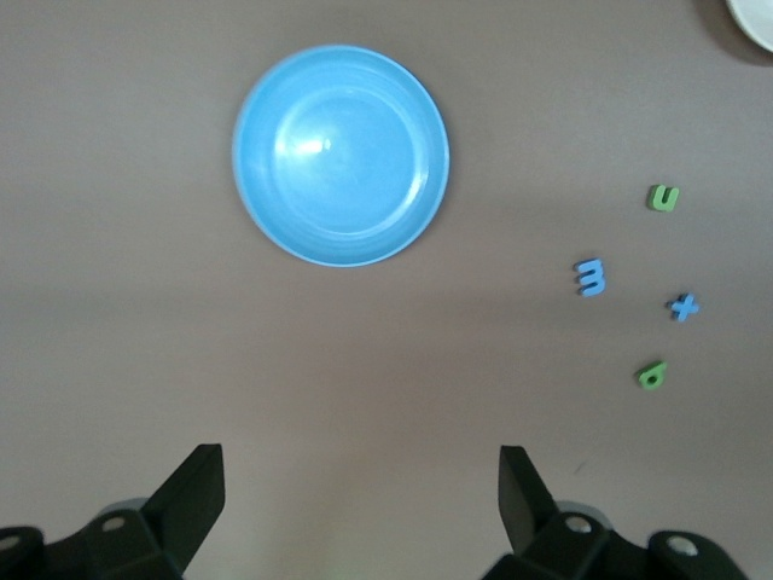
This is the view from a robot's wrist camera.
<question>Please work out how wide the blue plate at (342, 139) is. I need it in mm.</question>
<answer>199 mm</answer>
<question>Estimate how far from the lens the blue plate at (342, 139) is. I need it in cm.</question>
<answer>44.9 cm</answer>
